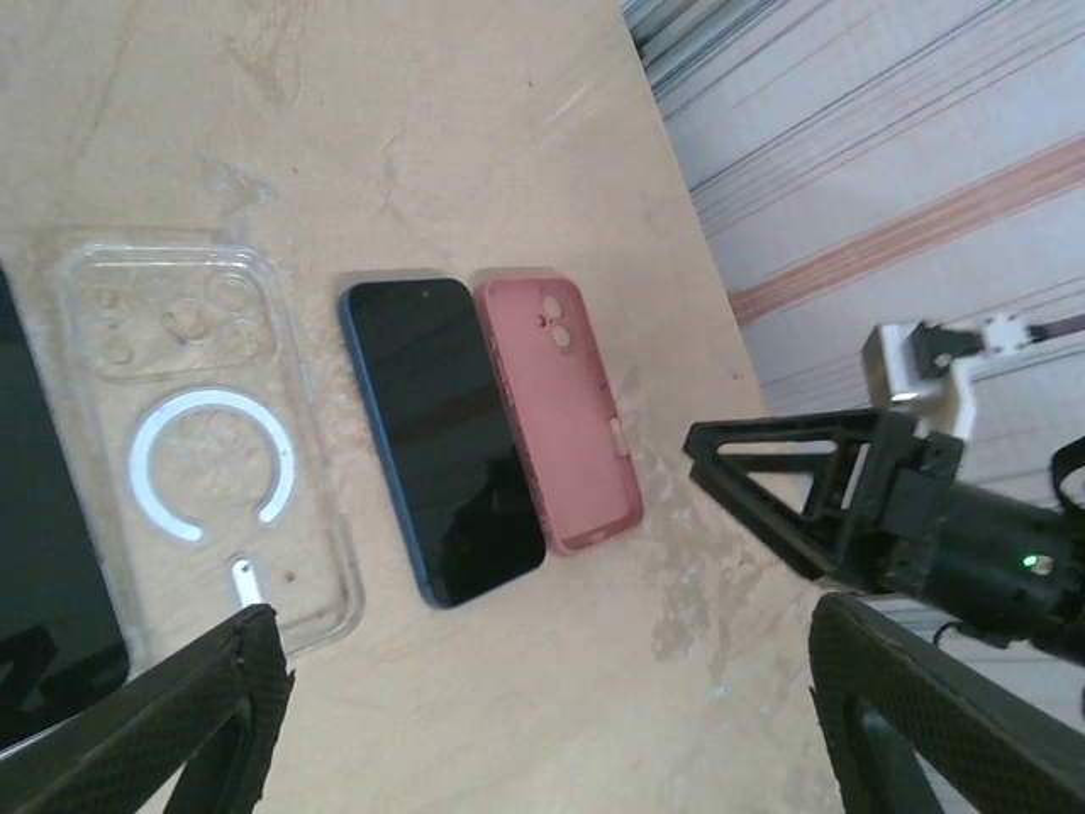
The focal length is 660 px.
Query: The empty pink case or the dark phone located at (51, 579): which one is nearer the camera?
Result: The dark phone
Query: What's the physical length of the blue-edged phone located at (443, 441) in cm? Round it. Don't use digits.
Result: Fifteen centimetres
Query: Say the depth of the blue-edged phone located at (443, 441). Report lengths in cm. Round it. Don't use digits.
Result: Thirty centimetres
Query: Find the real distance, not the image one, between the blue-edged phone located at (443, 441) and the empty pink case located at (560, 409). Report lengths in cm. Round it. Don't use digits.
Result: Nine centimetres
